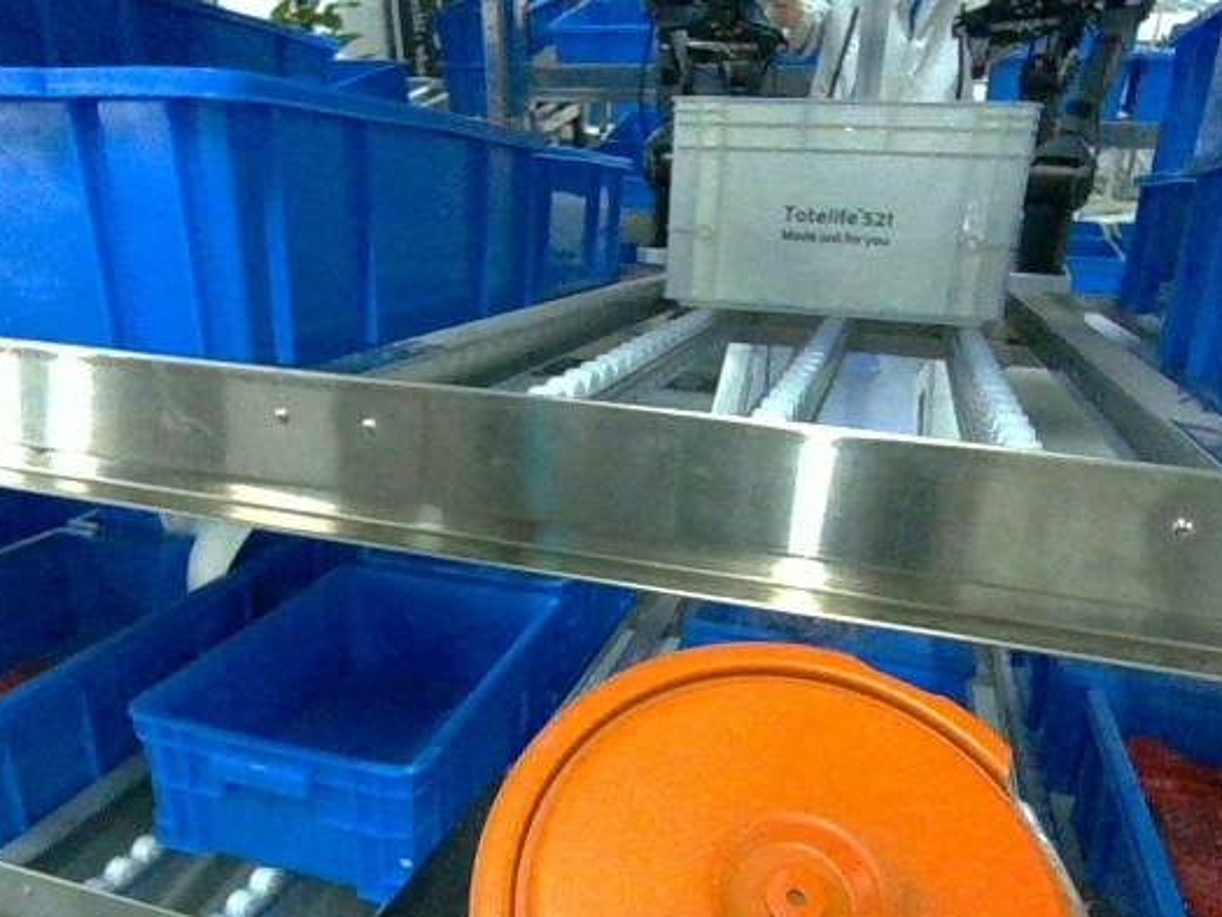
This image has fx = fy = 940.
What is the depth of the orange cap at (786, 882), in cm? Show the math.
Real size ≈ 4.2 cm
Opposite edges: (472, 882), (1069, 882)
Apparent size = 1069 − 472 = 597 px
Distance = focal length × real size ÷ apparent size = 940 × 4.2 ÷ 597 = 6.6 cm
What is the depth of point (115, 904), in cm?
89.5
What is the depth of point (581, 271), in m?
1.21
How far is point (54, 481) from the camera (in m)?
0.62
